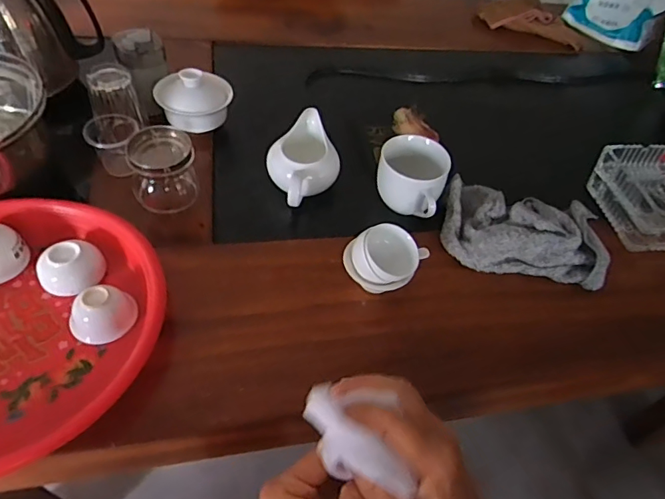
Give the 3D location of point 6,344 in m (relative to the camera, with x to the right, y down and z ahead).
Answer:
(-0.263, 0.077, 0.427)

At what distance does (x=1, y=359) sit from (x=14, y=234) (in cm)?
11.5

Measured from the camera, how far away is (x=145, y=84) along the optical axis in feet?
1.947

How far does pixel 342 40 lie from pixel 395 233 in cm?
42.5

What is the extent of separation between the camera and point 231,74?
28.03 inches

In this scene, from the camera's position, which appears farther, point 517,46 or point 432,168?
point 517,46

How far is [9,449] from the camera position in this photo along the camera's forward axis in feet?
1.219

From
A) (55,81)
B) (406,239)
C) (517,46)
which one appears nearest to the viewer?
(406,239)

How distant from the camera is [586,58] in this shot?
88.1 centimetres

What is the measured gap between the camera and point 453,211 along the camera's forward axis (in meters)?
0.525

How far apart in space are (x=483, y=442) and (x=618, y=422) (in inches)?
13.13

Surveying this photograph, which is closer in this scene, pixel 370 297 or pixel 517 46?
pixel 370 297

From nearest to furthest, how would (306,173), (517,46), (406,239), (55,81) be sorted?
1. (406,239)
2. (306,173)
3. (55,81)
4. (517,46)

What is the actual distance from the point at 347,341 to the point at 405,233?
0.378 feet

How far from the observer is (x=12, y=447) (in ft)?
1.225

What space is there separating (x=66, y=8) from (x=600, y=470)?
1.405m

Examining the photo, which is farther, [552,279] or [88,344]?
[552,279]

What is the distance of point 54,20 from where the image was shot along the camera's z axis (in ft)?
1.978

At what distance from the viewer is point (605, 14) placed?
2.880 ft

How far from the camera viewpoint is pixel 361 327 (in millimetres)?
471

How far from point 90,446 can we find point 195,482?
0.759 meters

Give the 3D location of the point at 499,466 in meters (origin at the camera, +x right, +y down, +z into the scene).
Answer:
(0.394, 0.510, 1.140)

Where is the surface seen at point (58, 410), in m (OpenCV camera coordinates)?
(-0.207, 0.122, 0.395)
